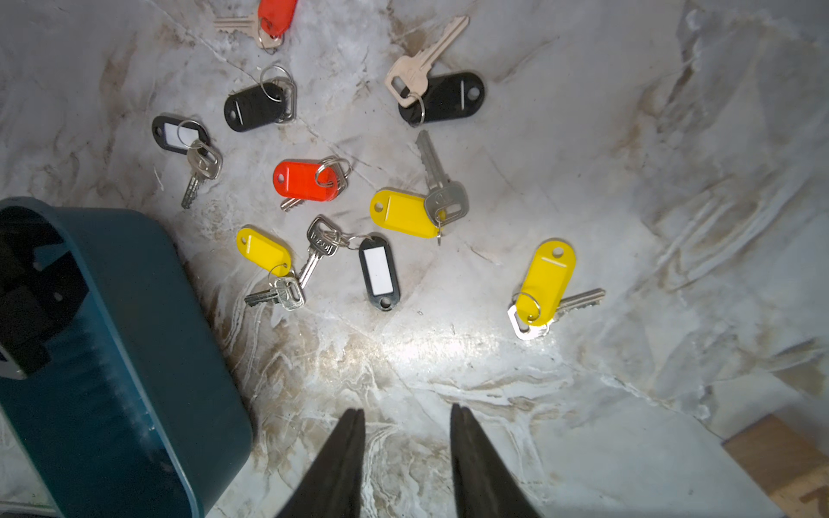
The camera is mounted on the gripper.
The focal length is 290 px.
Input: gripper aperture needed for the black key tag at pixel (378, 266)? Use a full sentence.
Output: To grasp the black key tag at pixel (378, 266), the gripper must open about 2.2cm.
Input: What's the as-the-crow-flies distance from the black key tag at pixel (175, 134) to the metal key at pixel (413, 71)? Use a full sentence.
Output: From the black key tag at pixel (175, 134) to the metal key at pixel (413, 71) it is 17.9cm.
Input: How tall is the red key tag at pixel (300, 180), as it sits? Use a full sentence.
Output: The red key tag at pixel (300, 180) rises 1.6cm from the work surface.
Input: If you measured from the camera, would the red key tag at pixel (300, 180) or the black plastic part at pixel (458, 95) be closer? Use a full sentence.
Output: Measured from the camera, the closer of the red key tag at pixel (300, 180) and the black plastic part at pixel (458, 95) is the black plastic part.
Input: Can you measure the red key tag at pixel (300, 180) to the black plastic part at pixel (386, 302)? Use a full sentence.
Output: The red key tag at pixel (300, 180) and the black plastic part at pixel (386, 302) are 9.5cm apart.
